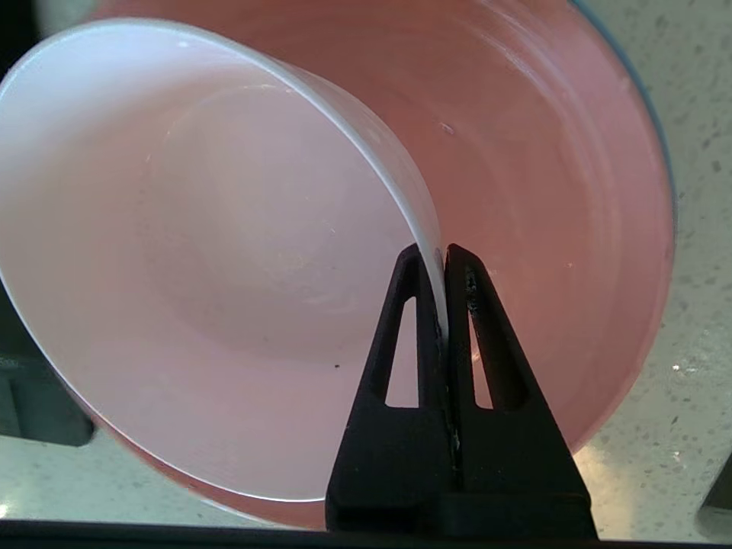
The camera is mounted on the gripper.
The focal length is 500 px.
<question>What's the spatial distance between pixel (371, 32) and the pale pink bowl seen at (200, 259)? Tell me briefly.</question>
<answer>10.4 centimetres or so.</answer>
<question>For this image, is the pale pink bowl seen at (200, 259) less than 30 centimetres away from the camera?</question>
<answer>Yes.</answer>
<question>Check whether the distance from the camera to pixel (371, 32) is below 10 centimetres.</question>
<answer>No.</answer>
<question>Estimate the distance from the camera to pixel (549, 303). Tell me briefly.</question>
<answer>About 19.1 centimetres from the camera.</answer>
